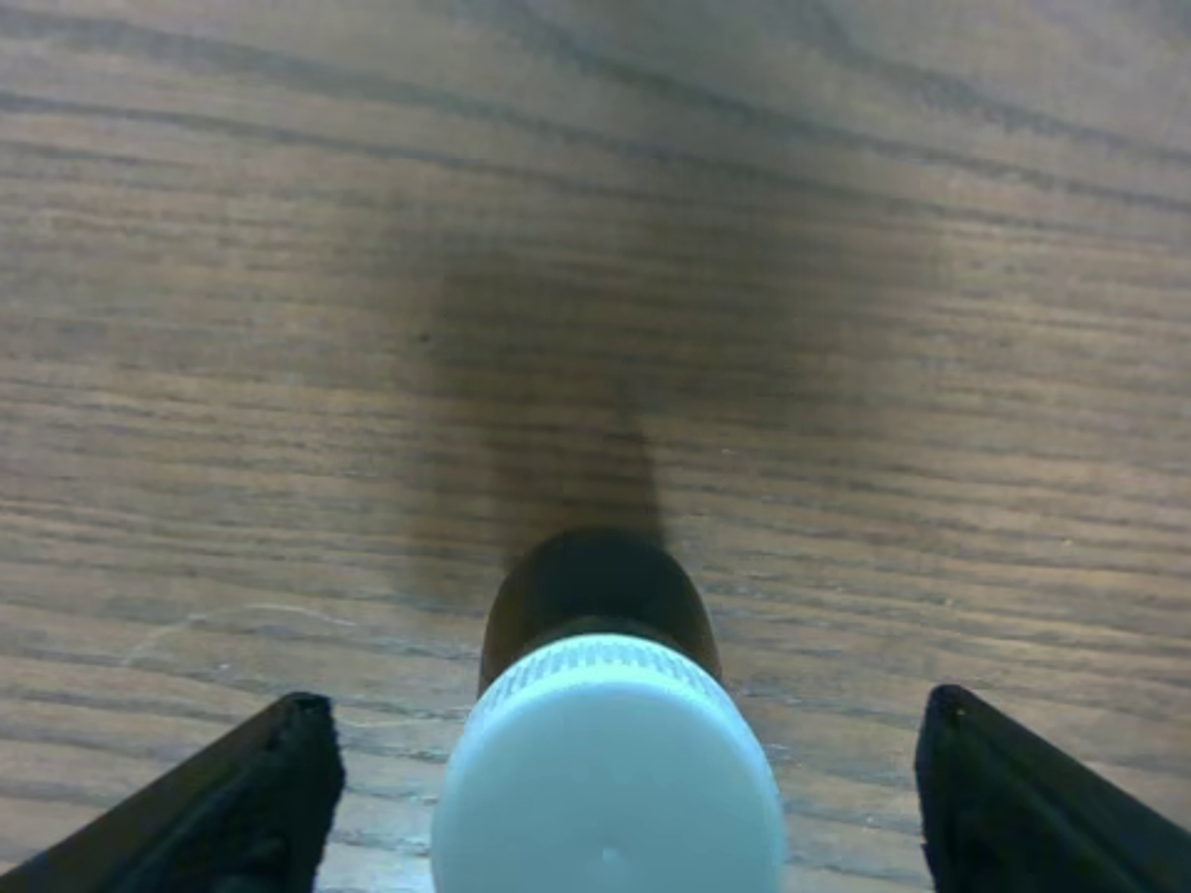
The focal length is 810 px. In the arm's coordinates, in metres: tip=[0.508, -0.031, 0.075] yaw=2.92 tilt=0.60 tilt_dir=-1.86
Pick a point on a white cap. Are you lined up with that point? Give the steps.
White cap: pixel (611, 792)
Spot straight below the gripper: (602, 732)
Offset right in the image ≈ 0.000 m
Offset up in the image ≈ 0.002 m
Image right, in the arm's axes = (cos(yaw), sin(yaw)) = (cos(2.92), sin(2.92)) = (-0.976, 0.220)
Image up, in the arm's axes = (-sin(yaw), cos(yaw)) = (-0.220, -0.976)
Move = offset right × image right + offset up × image up = 0.000 × (-0.976, 0.220) + 0.002 × (-0.220, -0.976) = (0.000, -0.002) m
Goal = tip + move = (0.508, -0.031) + (0.000, -0.002) = (0.508, -0.033) m
Distance to move = √(0.000² + (-0.002)²) = 0.002 m
Lined up (within 0.02 m)? 0.002 < 0.02, so yes
